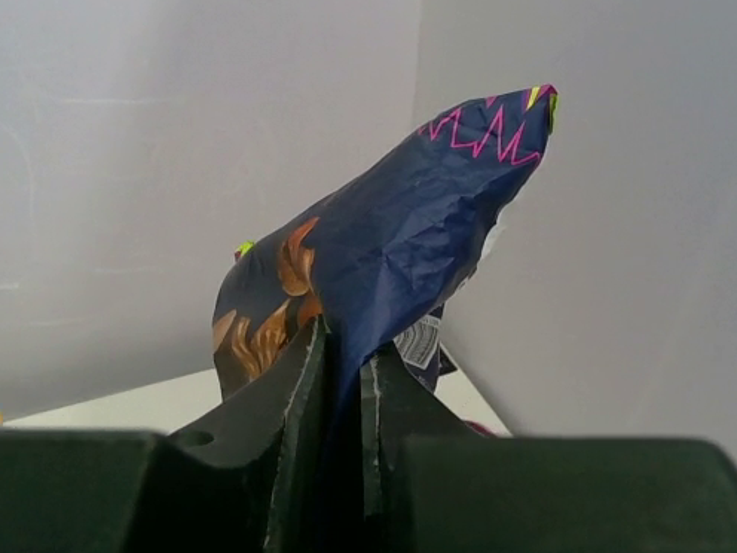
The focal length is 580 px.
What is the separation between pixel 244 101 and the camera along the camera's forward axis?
59.5 cm

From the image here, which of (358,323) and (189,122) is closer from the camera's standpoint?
(358,323)

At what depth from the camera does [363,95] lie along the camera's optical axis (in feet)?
2.114

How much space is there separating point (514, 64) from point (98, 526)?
54.5cm

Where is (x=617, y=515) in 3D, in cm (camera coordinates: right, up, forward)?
(1.4, -1.3, 3.2)

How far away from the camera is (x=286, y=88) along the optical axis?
1.982ft

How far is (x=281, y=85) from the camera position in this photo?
0.602 metres

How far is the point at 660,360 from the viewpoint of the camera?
1.467 ft

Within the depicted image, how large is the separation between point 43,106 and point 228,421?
1.798 ft

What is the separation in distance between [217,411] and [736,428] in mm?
423

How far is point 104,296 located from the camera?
2.131 feet

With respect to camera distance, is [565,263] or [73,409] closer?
[565,263]

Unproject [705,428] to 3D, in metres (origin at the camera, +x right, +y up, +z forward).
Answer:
(0.246, -0.111, 0.422)

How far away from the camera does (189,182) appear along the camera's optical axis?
0.617 metres

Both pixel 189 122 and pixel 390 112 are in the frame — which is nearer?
pixel 189 122

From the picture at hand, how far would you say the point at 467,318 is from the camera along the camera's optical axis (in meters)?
0.699

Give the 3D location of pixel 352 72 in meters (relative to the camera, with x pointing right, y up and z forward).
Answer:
(-0.017, 0.220, 0.625)

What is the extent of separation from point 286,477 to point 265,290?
0.087 meters

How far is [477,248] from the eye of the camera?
0.396 ft

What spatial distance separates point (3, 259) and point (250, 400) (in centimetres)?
60.3

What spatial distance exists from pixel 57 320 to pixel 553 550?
70.7cm

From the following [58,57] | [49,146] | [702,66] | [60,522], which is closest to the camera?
[60,522]

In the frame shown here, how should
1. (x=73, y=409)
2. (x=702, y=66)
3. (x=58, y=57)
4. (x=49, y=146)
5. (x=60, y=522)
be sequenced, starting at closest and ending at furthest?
(x=60, y=522)
(x=702, y=66)
(x=58, y=57)
(x=49, y=146)
(x=73, y=409)
